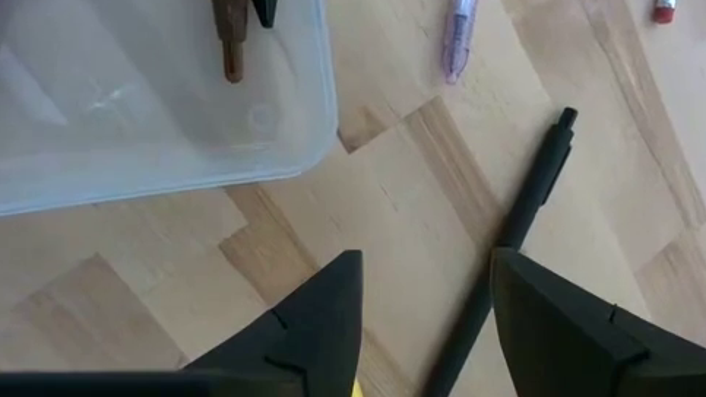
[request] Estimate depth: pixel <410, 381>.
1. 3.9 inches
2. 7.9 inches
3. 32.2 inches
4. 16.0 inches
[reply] 2. 7.9 inches
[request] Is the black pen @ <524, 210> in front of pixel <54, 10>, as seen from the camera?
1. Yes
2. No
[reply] 2. No
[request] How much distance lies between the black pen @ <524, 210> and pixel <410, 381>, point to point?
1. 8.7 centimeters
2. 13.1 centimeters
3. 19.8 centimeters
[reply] 1. 8.7 centimeters
